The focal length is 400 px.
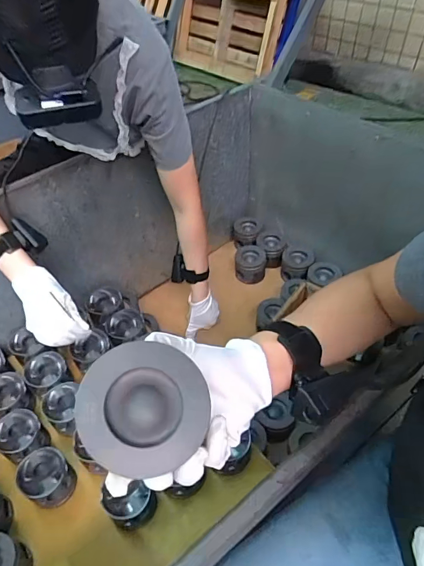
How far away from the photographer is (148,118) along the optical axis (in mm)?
735

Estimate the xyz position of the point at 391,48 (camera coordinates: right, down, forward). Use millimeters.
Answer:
(1010, -1310, 2430)

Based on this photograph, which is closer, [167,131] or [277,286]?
[167,131]

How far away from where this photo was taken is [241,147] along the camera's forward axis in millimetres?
1117

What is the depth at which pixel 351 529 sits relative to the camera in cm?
43.8

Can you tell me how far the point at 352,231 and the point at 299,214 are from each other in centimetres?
18.7

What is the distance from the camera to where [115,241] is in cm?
101.4

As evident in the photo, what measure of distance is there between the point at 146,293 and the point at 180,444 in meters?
0.927

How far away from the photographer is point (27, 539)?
0.668m

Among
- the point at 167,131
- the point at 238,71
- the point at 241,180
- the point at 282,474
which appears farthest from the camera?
the point at 238,71

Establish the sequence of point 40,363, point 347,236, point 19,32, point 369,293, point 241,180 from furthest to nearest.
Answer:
point 241,180 > point 347,236 > point 40,363 > point 19,32 > point 369,293

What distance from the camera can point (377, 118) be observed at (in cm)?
222.1

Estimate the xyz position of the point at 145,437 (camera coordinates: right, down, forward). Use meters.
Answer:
(-0.046, 0.105, 0.262)

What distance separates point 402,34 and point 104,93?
2326 millimetres

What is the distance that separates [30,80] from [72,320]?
0.347 m

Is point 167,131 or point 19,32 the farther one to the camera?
point 167,131

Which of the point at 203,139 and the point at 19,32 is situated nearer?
the point at 19,32

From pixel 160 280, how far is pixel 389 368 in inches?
31.77

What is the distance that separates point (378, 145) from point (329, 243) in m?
0.277

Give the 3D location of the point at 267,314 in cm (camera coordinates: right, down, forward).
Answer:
(14.1, 8.4, 103.4)

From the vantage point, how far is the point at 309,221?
113.3 cm

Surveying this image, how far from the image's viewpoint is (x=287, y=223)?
3.914 ft

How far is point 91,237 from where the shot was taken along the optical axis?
0.955 meters
